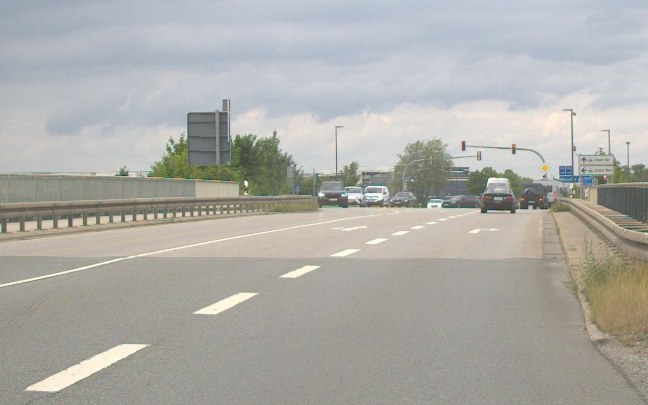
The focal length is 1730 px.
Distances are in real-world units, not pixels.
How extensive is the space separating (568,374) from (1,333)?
522 centimetres

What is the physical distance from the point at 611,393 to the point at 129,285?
34.3 ft

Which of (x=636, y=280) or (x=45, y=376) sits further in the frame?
(x=636, y=280)

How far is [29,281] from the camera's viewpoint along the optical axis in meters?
21.9

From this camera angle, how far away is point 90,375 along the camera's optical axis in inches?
478

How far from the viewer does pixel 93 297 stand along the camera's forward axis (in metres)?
18.9

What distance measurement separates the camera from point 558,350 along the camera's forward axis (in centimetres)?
1403

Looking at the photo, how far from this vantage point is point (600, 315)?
16.1m

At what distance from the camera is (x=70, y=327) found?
1549 cm

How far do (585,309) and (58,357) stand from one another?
665 centimetres

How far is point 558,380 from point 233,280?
10.5 m

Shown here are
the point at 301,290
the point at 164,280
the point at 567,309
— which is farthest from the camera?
the point at 164,280

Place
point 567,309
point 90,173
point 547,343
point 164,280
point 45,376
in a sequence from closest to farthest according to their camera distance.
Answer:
point 45,376 → point 547,343 → point 567,309 → point 164,280 → point 90,173

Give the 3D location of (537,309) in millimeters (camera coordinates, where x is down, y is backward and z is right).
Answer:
(1102, -18037, 2236)

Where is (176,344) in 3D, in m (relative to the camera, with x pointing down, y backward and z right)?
(1.16, -14.26, -1.22)

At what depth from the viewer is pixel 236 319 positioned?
652 inches

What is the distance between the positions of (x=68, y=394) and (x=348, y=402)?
73.6 inches

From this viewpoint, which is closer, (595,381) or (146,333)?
(595,381)

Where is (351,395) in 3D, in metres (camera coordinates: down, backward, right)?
(1.24, -11.17, 0.18)

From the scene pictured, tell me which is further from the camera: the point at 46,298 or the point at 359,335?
the point at 46,298

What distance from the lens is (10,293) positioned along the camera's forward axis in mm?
19549

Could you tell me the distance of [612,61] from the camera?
1674 centimetres

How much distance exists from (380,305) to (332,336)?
3459 mm
